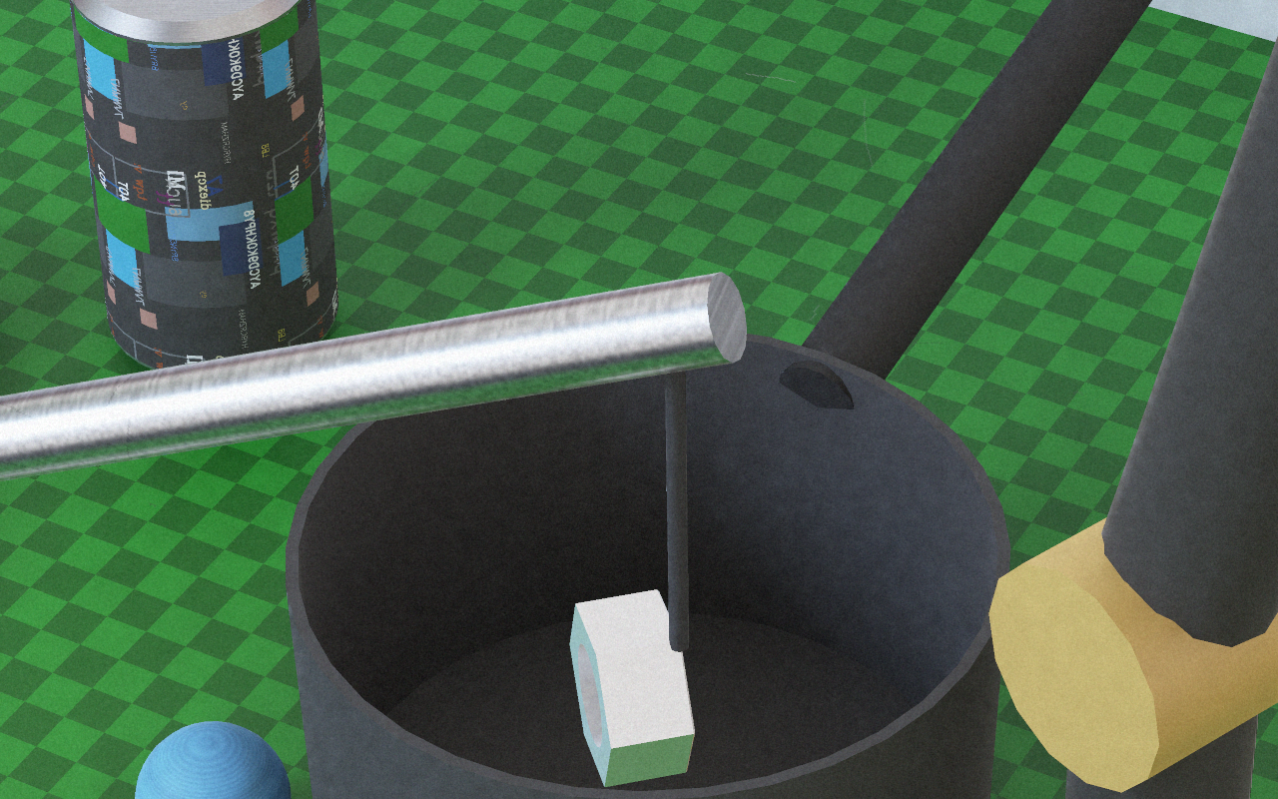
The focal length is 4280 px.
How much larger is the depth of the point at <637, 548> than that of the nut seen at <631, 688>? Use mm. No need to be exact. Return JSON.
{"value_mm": 441}

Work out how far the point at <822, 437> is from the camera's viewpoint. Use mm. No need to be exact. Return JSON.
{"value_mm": 1070}

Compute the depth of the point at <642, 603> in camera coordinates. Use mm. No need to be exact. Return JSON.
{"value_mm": 677}

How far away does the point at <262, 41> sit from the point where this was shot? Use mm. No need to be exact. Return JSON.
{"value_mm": 1137}

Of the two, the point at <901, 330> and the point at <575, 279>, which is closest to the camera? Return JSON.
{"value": "point at <901, 330>"}

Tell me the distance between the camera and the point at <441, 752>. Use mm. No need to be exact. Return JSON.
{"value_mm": 949}

